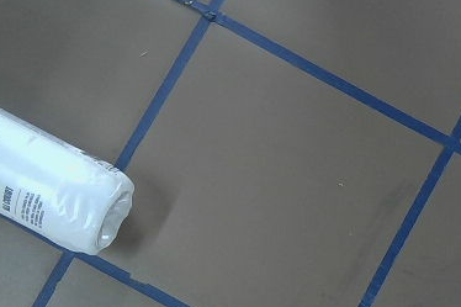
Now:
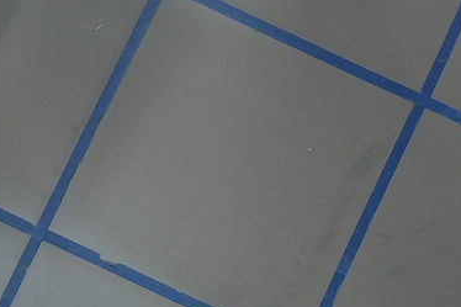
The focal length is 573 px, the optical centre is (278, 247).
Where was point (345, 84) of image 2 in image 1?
[378, 123]
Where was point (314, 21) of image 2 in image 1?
[352, 61]
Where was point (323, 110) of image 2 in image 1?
[355, 147]
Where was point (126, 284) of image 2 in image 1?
[153, 304]
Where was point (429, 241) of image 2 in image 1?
[451, 280]
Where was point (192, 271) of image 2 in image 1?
[219, 296]
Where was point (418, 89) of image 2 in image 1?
[448, 133]
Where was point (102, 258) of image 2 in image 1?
[132, 277]
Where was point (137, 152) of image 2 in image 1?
[172, 176]
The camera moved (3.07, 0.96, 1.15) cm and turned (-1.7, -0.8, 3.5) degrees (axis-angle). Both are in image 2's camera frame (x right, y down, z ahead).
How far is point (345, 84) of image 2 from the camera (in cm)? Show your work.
Match in image 1: (378, 123)
Lens distortion: small
Corrected for the turn = (378, 123) rotated by (1.7, 0.8, -3.5) degrees = (379, 99)
Parallax in x = 379 - 345 = 34 px
Pixels from centre = 379 - 278 = 101 px
Depth = (focal length * move right - pixels from centre * move ahead) / parallax = (573 * 3.07 - 101 * 1.15) / 34 = (1759.11 - 116.15) / 34 = 1642.96 / 34 = 48.3 cm
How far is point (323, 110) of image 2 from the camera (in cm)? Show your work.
Match in image 1: (355, 147)
Lens distortion: small
Corrected for the turn = (355, 147) rotated by (1.7, 0.8, -3.5) degrees = (357, 124)
Parallax in x = 357 - 323 = 34 px
Pixels from centre = 357 - 278 = 79 px
Depth = (focal length * move right - pixels from centre * move ahead) / parallax = (573 * 3.07 - 79 * 1.15) / 34 = (1759.11 - 90.85) / 34 = 1668.26 / 34 = 49.1 cm
